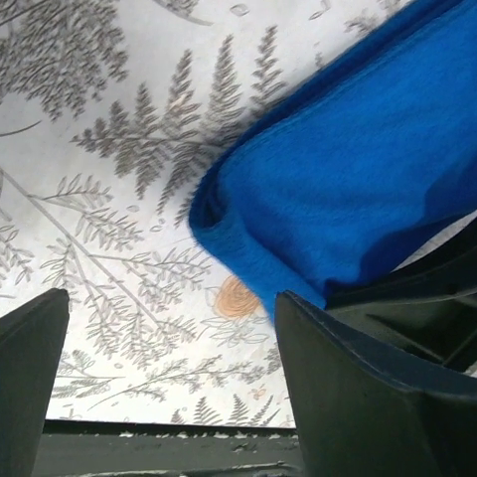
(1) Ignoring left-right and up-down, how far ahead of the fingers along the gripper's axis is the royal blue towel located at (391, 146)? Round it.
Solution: 4 in
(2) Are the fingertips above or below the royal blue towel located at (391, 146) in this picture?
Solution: below
